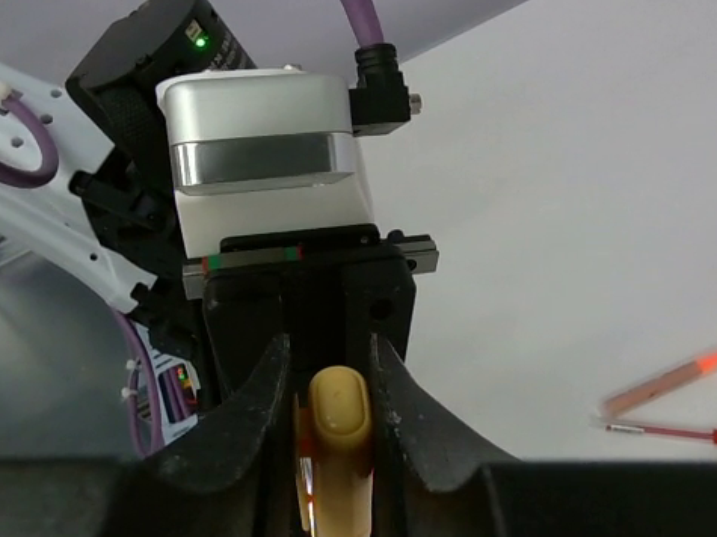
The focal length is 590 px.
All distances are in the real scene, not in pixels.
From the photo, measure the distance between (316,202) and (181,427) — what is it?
407 millimetres

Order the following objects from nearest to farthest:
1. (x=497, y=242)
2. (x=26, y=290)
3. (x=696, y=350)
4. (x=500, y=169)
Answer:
(x=696, y=350)
(x=497, y=242)
(x=500, y=169)
(x=26, y=290)

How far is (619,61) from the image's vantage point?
0.634 m

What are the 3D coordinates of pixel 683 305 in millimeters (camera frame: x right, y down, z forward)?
(262, 30, 482)

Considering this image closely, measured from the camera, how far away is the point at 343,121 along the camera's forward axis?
0.131 m

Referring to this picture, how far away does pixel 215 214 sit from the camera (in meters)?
0.171

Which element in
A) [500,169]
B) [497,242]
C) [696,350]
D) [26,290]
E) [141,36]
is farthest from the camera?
[26,290]

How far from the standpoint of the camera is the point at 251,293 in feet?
0.532

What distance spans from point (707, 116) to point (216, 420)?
24.46 inches

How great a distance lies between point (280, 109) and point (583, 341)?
42.1 cm

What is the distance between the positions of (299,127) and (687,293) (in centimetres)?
45.9

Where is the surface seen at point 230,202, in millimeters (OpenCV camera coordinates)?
(-37, -19, 170)

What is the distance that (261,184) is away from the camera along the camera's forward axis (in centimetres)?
13.6

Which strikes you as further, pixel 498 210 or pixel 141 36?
pixel 498 210

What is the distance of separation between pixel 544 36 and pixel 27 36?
550 millimetres

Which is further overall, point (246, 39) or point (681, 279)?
point (246, 39)

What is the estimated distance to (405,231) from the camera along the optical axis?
1.907ft

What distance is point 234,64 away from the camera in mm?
217

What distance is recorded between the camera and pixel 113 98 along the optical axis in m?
0.207

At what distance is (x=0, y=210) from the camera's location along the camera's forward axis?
1.259 ft

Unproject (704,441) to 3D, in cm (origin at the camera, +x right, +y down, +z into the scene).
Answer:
(24.8, 12.4, 42.7)

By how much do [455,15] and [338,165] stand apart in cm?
69.8

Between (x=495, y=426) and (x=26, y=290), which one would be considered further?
(x=26, y=290)
